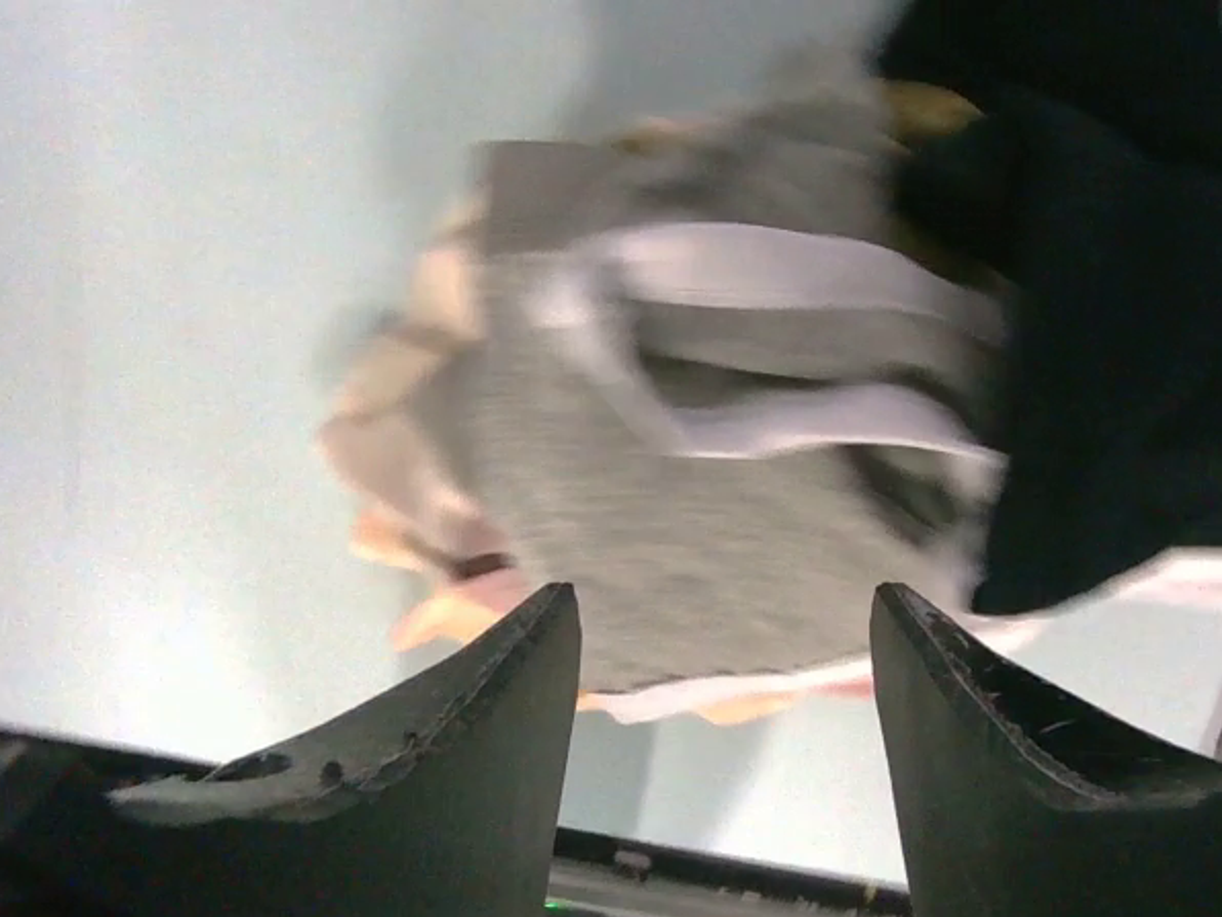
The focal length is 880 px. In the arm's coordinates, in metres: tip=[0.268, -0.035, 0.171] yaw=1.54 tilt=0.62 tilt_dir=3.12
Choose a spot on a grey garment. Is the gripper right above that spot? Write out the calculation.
Grey garment: pixel (724, 559)
Where the gripper would land: (729, 487)
Error right in the picture ≈ -0.001 m
Error up in the picture ≈ -0.022 m
Picture right, in the arm's axes = (cos(yaw), sin(yaw)) = (cos(1.54), sin(1.54)) = (0.031, 1.000)
Picture up, in the arm's axes = (-sin(yaw), cos(yaw)) = (-1.000, 0.031)
Move = error right * picture right + error up * picture up = -0.001 * (0.031, 1.000) + (-0.022) * (-1.000, 0.031) = (0.022, -0.002) m
New position = tip + move = (0.268, -0.035) + (0.022, -0.002) = (0.290, -0.037) m
Distance to move = sqrt(0.022^2 + (-0.002)^2) = 0.022 m
Lined up (within 0.02 m)? 0.022 >= 0.02, so no
